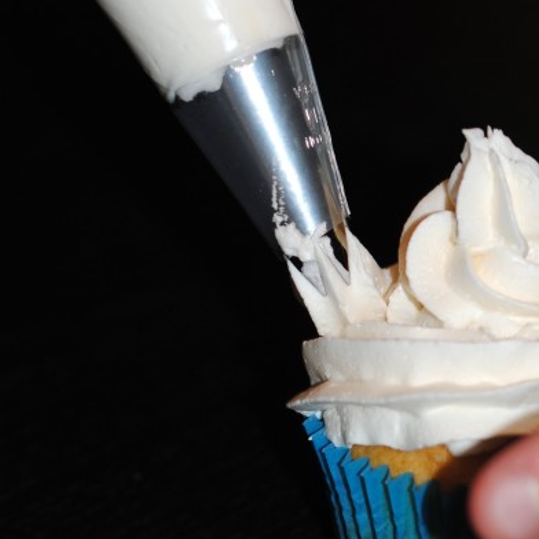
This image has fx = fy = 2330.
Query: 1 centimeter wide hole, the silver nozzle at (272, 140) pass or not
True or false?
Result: False.
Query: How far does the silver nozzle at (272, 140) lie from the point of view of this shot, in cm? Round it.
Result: 41 centimeters.
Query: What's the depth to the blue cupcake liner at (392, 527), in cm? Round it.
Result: 40 centimeters.
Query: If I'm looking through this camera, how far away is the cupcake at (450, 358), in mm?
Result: 394 millimeters.
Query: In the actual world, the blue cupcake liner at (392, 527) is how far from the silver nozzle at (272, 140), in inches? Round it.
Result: 3 inches.
